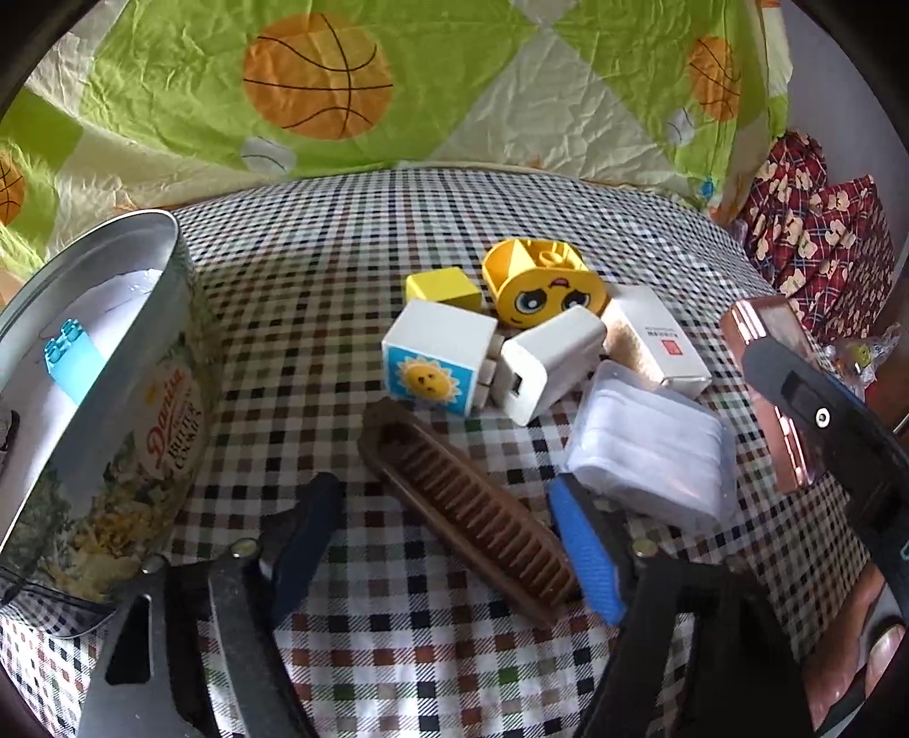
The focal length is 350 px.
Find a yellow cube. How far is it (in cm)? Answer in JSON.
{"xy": [443, 290], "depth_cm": 15.5}
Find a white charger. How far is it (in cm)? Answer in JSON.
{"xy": [549, 364], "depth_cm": 12.0}
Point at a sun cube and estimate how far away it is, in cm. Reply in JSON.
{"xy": [438, 358], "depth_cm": 12.5}
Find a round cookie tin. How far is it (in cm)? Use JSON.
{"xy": [171, 398], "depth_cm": 9.9}
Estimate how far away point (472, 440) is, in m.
0.14
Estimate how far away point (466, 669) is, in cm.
8.3
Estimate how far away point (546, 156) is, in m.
0.36
